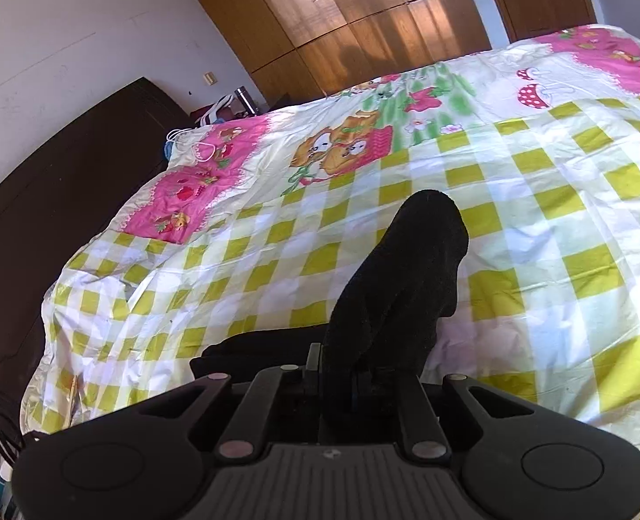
Can you tell me whether the spot at pixel x=191, y=466 or the spot at pixel x=181, y=128 is closer to the camera? -> the spot at pixel x=191, y=466
Measure how much further back the spot at pixel x=98, y=335 is relative to the spot at pixel x=559, y=263. -> about 37.7 centimeters
Please identify which of the spot at pixel x=522, y=320 and the spot at pixel x=306, y=251 is nearest the camera. -> the spot at pixel x=522, y=320
Estimate, in the real 3D scene, the distance from the spot at pixel x=191, y=466 to the spot at pixel x=98, y=335. -> about 79.4 centimeters
